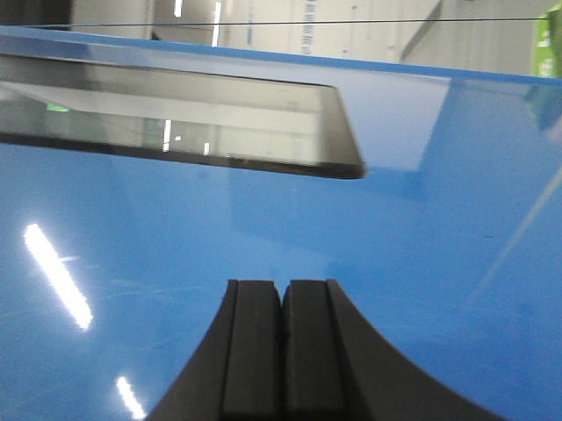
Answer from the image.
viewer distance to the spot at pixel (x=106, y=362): 6.6 inches.
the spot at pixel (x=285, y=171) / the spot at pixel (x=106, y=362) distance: 7.1 inches.
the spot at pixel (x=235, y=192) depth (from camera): 11.0 inches.
